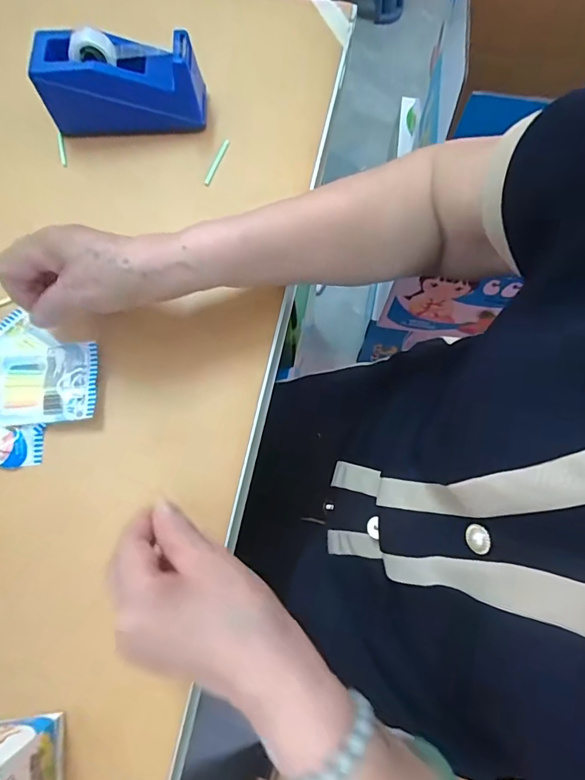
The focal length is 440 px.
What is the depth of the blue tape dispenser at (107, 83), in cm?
42.4
